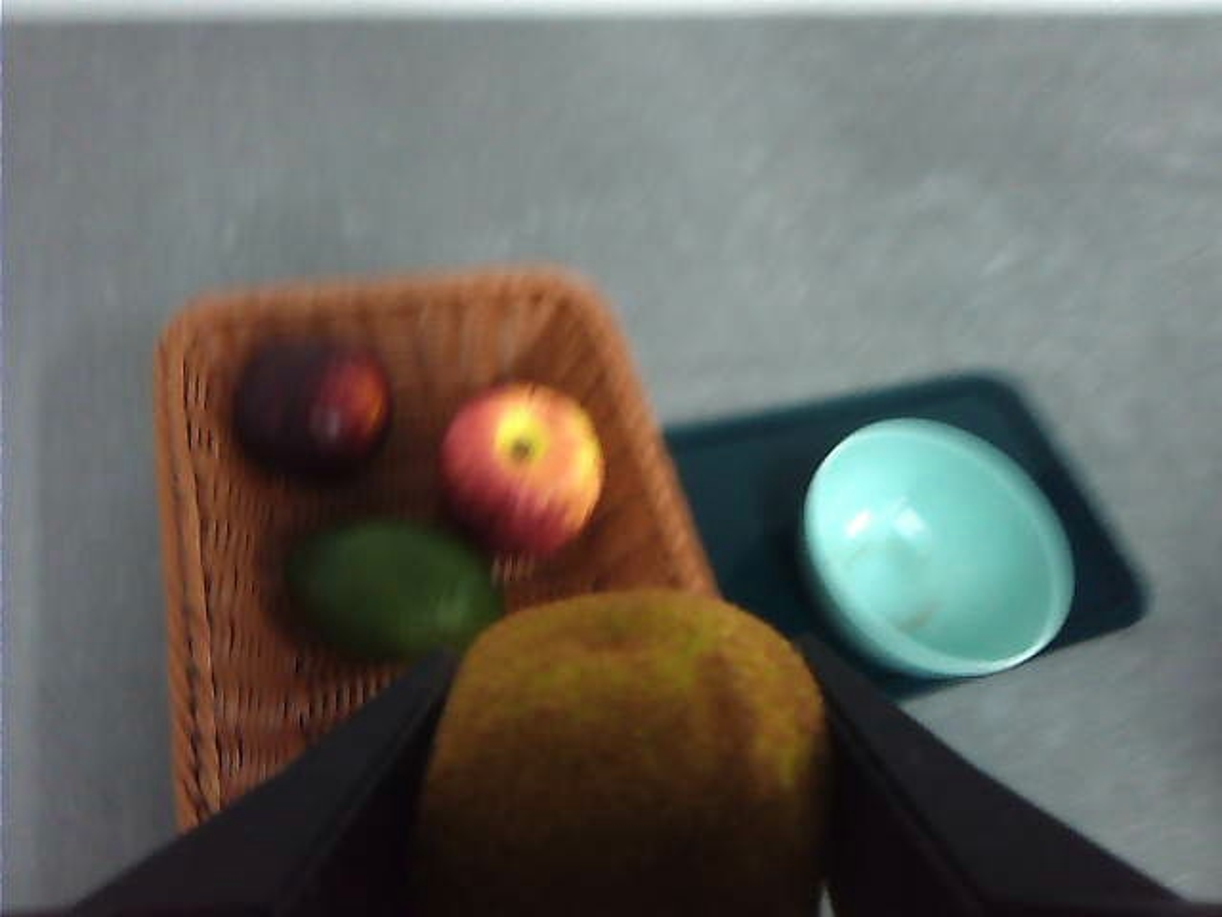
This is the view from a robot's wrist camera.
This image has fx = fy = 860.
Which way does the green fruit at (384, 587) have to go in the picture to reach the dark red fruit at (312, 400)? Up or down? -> Up.
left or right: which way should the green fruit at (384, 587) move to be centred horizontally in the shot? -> Right.
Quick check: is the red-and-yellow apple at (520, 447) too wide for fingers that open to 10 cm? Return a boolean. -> False
